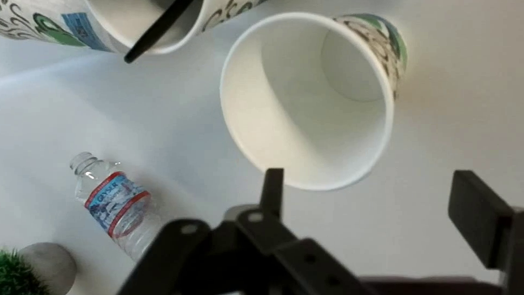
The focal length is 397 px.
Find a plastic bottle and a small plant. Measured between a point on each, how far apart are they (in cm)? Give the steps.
Plastic bottle: at (114, 201), depth ≈ 38.6 cm
Small plant: at (13, 291), depth ≈ 49.4 cm
Difference across the image ≈ 21.6 cm
Depth difference = 49.4 - 38.6 = 10.8 cm
Straight-line distance = √(difference across the image² + depth difference²) = √(21.6² + 10.8²) = 24.1 cm
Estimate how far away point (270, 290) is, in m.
0.10
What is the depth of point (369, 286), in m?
0.09
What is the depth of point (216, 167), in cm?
38.5
